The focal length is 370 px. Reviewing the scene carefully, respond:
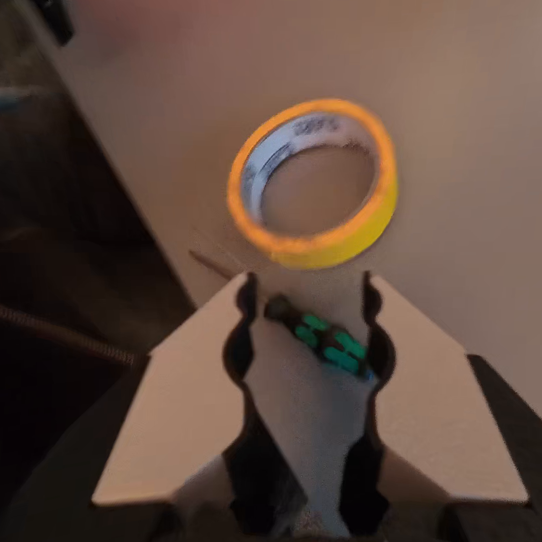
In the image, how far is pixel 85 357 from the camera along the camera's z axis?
0.804 feet

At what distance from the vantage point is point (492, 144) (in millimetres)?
210

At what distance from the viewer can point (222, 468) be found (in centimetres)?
6.5

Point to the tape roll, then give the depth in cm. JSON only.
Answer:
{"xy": [312, 181], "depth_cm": 24.2}

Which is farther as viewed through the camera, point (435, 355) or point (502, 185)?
point (502, 185)

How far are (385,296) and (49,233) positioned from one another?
0.327 meters

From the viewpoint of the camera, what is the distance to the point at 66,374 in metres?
0.239

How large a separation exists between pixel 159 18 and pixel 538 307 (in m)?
0.373

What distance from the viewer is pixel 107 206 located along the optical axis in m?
0.390

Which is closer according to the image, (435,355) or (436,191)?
(435,355)

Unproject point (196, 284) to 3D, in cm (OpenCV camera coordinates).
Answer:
(-4.5, 1.1, 24.2)

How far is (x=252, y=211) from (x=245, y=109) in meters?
0.098

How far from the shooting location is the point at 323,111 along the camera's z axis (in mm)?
226

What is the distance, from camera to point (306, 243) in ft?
0.641

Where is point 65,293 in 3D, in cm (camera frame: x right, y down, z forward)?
(-14.5, 1.9, 28.4)

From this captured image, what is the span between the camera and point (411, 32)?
26.2 cm

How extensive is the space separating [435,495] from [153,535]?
0.046 meters

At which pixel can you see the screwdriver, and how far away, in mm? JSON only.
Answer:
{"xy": [322, 337], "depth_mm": 191}
